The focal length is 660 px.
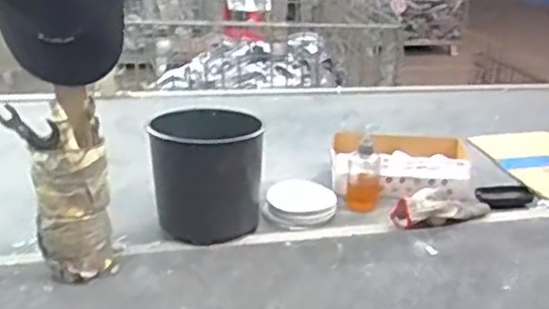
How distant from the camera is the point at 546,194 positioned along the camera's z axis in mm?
1302

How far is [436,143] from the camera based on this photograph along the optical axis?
1.38 meters

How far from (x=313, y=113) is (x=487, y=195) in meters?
0.62

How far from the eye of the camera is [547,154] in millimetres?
1579

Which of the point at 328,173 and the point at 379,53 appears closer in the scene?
the point at 328,173

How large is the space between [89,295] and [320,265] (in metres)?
0.33

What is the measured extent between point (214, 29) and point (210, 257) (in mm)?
1982

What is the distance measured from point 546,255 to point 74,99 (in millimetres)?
756

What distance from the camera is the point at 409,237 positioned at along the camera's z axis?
1090 millimetres

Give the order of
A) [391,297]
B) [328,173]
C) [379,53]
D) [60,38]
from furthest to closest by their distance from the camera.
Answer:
[379,53]
[328,173]
[391,297]
[60,38]

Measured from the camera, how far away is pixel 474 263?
1.01m

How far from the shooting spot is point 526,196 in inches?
50.03

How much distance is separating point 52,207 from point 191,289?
0.694 ft

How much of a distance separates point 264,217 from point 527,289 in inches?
18.15

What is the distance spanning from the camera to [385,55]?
2399 millimetres

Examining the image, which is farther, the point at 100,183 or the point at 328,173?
the point at 328,173

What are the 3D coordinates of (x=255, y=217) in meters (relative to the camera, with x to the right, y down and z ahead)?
(-0.029, 0.107, 1.120)

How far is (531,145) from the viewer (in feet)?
5.26

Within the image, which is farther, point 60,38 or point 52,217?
point 52,217

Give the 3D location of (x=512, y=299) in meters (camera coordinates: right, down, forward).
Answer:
(0.344, 0.210, 0.911)

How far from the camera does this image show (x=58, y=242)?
0.94m

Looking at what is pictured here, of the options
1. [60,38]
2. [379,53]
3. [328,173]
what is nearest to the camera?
[60,38]

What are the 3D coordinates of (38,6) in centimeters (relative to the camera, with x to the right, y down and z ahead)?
(-25.2, -16.0, 76.9)
